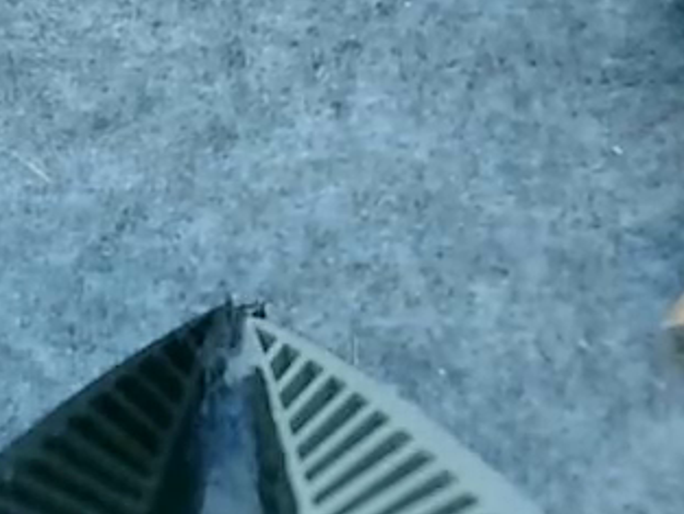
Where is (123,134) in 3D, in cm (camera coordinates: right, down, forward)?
(-3.1, -1.7, 13.6)

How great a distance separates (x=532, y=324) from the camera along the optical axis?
0.431 feet

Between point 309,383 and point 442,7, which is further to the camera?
point 442,7

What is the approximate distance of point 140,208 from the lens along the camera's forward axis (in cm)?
13.6

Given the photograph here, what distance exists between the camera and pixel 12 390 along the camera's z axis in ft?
0.448

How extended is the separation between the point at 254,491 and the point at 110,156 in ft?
0.162

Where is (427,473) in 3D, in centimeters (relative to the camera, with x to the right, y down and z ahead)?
(0.8, 2.0, 9.6)

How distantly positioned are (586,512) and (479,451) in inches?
0.59

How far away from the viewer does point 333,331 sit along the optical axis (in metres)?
0.134

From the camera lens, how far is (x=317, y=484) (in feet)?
0.314

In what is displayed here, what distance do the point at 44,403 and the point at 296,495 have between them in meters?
0.056

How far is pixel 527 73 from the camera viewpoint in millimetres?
132

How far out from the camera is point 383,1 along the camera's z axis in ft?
0.437

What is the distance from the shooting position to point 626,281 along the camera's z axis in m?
0.131

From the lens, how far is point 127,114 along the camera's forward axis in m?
0.136

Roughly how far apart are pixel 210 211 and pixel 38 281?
0.026 meters

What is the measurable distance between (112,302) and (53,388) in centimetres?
1.4

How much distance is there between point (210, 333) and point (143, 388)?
1.5cm

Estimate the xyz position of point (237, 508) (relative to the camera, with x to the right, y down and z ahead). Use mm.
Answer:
(-14, 33, 132)

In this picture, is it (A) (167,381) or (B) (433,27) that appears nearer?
(A) (167,381)

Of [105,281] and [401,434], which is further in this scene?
[105,281]
